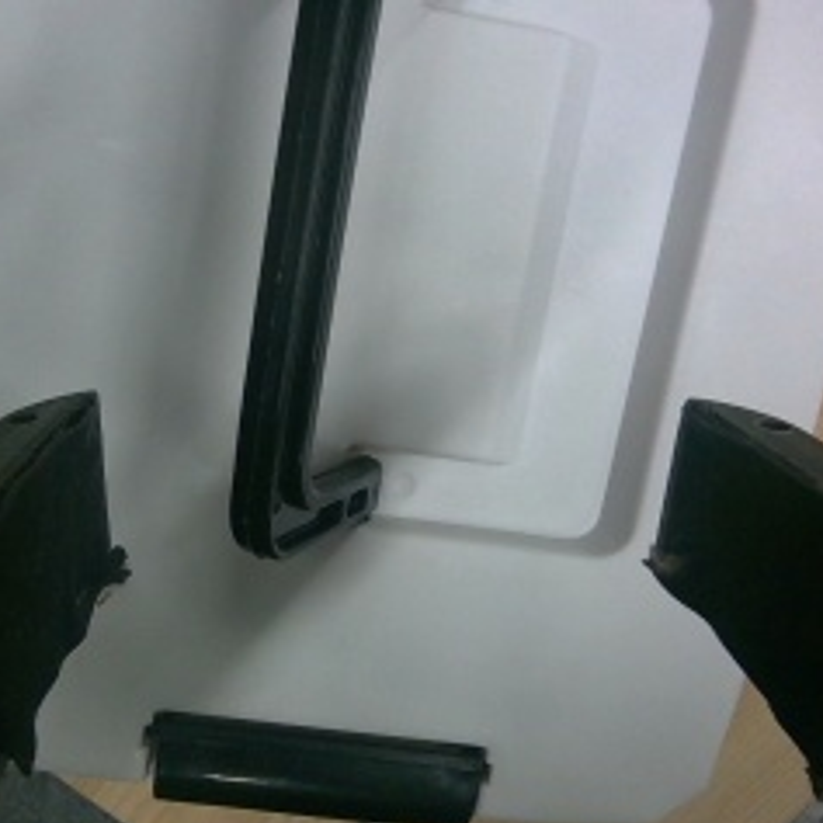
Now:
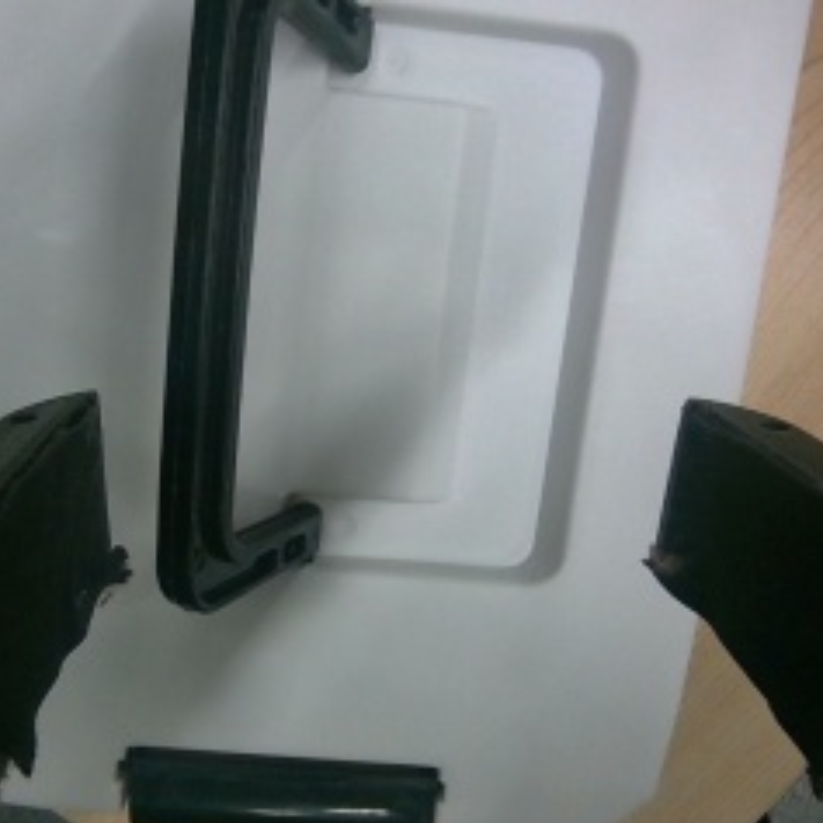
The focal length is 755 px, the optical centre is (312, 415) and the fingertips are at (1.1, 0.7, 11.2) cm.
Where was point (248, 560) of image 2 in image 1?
[315, 510]
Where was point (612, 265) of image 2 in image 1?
[709, 219]
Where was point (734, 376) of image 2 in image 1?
out of view
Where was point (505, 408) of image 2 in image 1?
[582, 367]
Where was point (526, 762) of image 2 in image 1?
[577, 745]
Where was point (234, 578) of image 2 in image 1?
[302, 527]
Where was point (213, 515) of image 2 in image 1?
[296, 451]
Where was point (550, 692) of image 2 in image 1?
[608, 673]
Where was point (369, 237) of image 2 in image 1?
[456, 170]
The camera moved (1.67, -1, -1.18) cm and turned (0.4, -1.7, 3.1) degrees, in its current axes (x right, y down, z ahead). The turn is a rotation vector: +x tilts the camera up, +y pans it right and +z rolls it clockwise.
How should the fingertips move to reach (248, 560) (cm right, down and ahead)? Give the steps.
Match in image 1: (315, 510)
Lens distortion: small
Corrected for the turn = (315, 510) rotated by (-0.4, 1.7, -3.1) degrees = (343, 515)
Disparity in x = 343 − 248 = 95 px
Pixels from centre = 343 − 312 = 31 px
Depth = (focal length × move right − pixels from centre × move ahead) ÷ disparity = (755 × 1.67 − 31 × (-1.18)) ÷ 95 = (1260.85 − (-36.58)) ÷ 95 = 1297.43 ÷ 95 = 13.7 cm
Right of the camera = (x − centre x) × depth ÷ focal length = (248 − 312) × 13.7 ÷ 755 = -1.2 cm
Down from the camera = (y − centre y) × depth ÷ focal length = (560 − 415) × 13.7 ÷ 755 = 2.6 cm
From the fingertips = (right, down, depth) − fingertips = (-1.2, 2.6, 13.7) − (1.1, 0.7, 11.2) = (-2.3, 1.9, 2.5) cm
Would closing now pinch that exact spot? no
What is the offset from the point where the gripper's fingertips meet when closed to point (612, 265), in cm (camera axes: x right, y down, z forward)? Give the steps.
Match in image 1: (709, 219)
Lens distortion: small
Corrected for the turn = (709, 219) rotated by (-0.4, 1.7, -3.1) degrees = (726, 199)
Disparity in x = 726 − 612 = 114 px
Pixels from centre = 726 − 312 = 414 px
Depth = (focal length × move right − pixels from centre × move ahead) ÷ disparity = (755 × 1.67 − 414 × (-1.18)) ÷ 114 = (1260.85 − (-488.52)) ÷ 114 = 1749.37 ÷ 114 = 15.3 cm
Right of the camera = (x − centre x) × depth ÷ focal length = (612 − 312) × 15.3 ÷ 755 = 6.1 cm
Down from the camera = (y − centre y) × depth ÷ focal length = (265 − 415) × 15.3 ÷ 755 = -3.0 cm
From the fingertips = (right, down, depth) − fingertips = (6.1, -3.0, 15.3) − (1.1, 0.7, 11.2) = (5.0, -3.7, 4.1) cm
Would closing now pinch that exact spot? no
